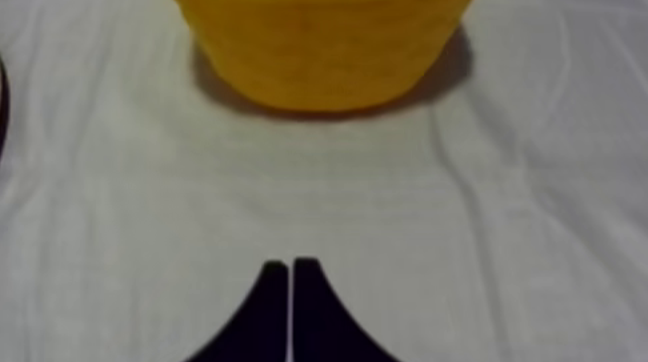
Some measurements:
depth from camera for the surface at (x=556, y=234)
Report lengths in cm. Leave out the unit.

27.1

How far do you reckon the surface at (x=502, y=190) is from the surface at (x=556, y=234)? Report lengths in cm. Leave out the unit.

4.1

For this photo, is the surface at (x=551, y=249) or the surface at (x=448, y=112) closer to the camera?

surface at (x=551, y=249)

